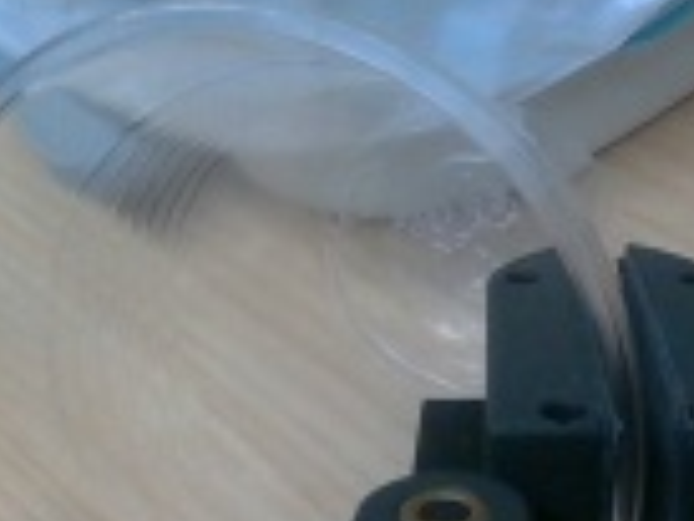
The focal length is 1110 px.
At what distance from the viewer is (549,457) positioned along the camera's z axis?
77 millimetres

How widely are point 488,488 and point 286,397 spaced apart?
0.358 feet

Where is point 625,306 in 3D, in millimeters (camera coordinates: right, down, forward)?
(27, 4, 103)

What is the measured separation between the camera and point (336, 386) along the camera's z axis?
7.10 inches

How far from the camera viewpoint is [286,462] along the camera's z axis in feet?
0.593

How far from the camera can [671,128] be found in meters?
0.235

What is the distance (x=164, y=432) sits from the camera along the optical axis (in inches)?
7.02

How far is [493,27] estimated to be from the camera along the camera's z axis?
17.3 centimetres

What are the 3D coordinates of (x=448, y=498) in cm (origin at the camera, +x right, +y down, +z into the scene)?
(0.7, 1.6, 7.3)

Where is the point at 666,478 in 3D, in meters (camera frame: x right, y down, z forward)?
(0.024, 0.016, 0.079)

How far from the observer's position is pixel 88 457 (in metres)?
0.175

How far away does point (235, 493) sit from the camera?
7.04 inches

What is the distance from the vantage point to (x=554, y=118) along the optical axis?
21.3 centimetres
